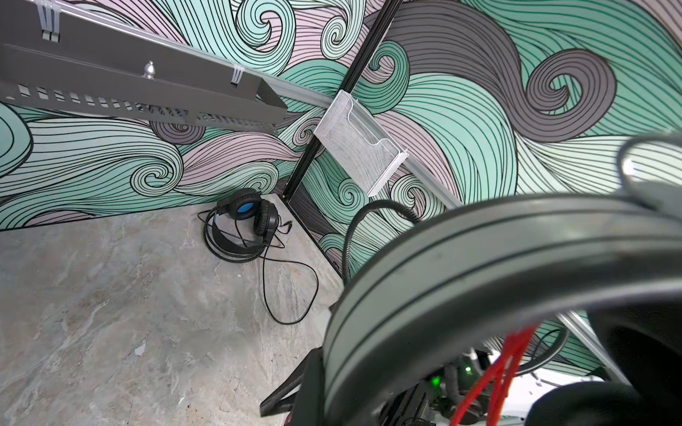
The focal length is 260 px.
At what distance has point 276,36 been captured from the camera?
58.1 cm

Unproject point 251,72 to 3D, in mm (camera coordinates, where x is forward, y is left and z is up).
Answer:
(561, 201, 290)

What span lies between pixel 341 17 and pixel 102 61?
527 millimetres

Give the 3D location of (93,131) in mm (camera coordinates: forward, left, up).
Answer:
(466, 476, 147)

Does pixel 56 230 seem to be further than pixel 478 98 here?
No

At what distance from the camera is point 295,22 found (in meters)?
0.590

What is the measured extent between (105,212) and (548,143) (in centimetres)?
102.4

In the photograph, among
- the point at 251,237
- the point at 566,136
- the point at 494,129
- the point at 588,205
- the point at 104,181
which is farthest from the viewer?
the point at 251,237

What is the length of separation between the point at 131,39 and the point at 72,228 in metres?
0.392

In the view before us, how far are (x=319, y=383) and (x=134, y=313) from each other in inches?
22.80

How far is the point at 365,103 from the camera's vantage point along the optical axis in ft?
2.702

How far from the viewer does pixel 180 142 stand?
23.78 inches

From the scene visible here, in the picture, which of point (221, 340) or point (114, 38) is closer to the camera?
point (114, 38)

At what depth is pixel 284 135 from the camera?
0.832 m

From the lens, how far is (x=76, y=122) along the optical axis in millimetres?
440

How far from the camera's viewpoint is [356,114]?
0.764 m

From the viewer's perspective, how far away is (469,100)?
66.6 cm

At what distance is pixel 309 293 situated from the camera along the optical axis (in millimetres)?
753

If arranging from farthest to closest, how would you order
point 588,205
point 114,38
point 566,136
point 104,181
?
point 566,136
point 104,181
point 114,38
point 588,205

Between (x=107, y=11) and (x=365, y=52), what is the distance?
0.610m

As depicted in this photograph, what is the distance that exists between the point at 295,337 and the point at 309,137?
614 millimetres

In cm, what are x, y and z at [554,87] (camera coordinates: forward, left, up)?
(57.6, -45.4, 25.0)

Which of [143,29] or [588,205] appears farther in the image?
[143,29]
